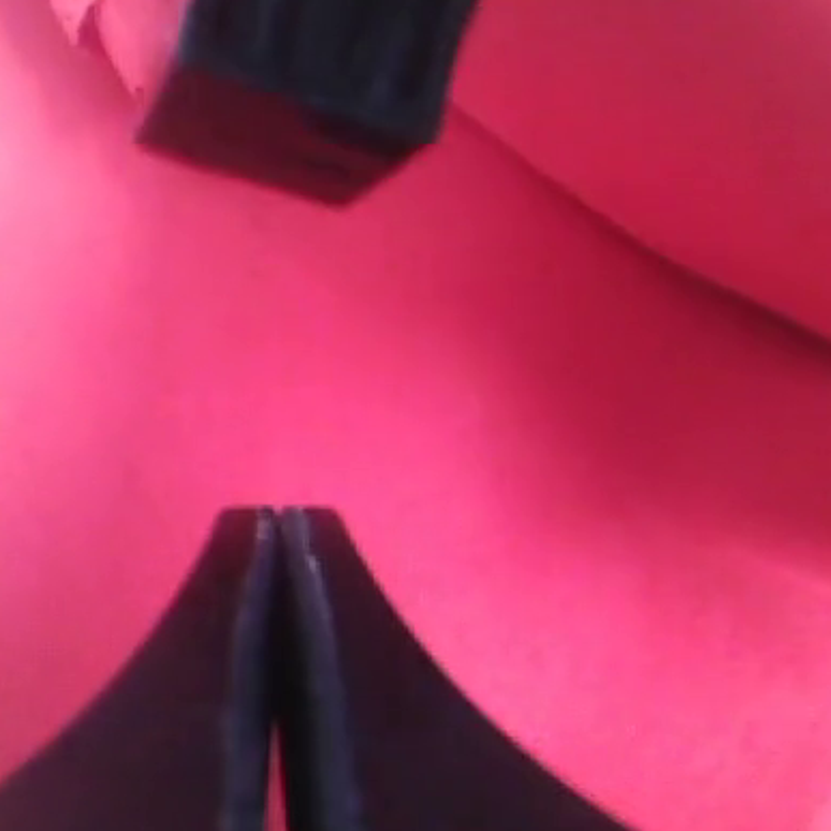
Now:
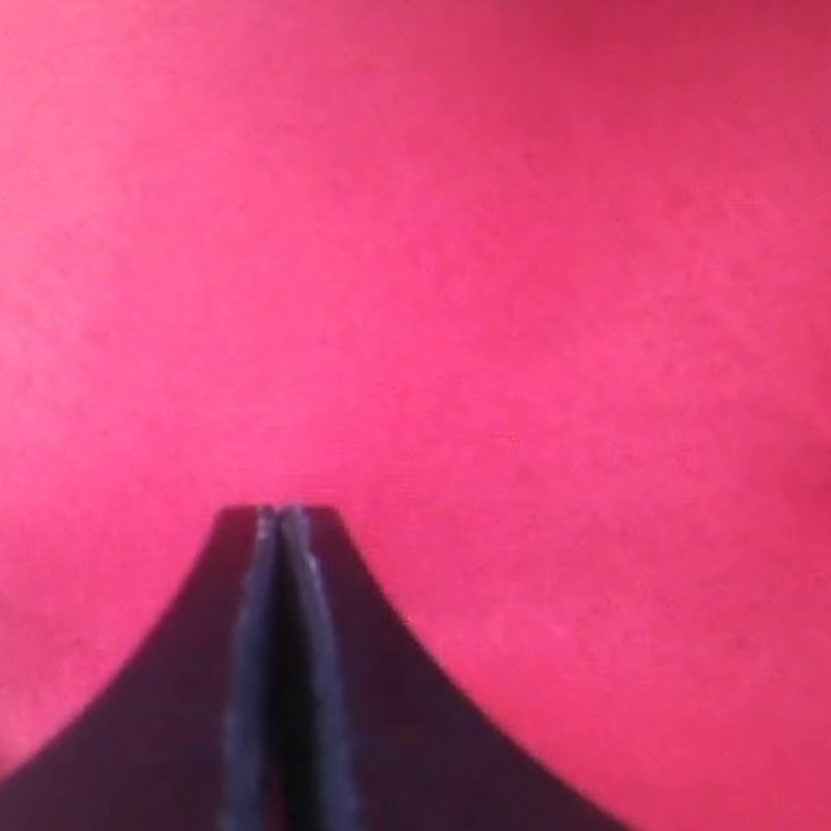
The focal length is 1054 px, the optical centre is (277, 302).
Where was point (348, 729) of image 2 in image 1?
on the gripper
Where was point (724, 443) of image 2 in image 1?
hidden
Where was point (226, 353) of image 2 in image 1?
out of view
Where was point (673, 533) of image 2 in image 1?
hidden
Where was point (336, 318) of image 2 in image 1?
out of view
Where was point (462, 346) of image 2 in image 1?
[20, 521]
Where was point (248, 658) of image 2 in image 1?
on the gripper
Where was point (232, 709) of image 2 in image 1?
on the gripper
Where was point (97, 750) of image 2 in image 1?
on the gripper
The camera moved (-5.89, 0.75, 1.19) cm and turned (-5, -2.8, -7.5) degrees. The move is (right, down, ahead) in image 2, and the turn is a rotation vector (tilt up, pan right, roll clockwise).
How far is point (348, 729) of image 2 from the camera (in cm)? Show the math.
Same point in image 1: it moves with the camera, so can't triangulate
Depth by eye: about 7.3 cm
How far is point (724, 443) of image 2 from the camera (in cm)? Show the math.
Same point in image 1: hidden, so can't triangulate
Depth by eye: about 14.3 cm
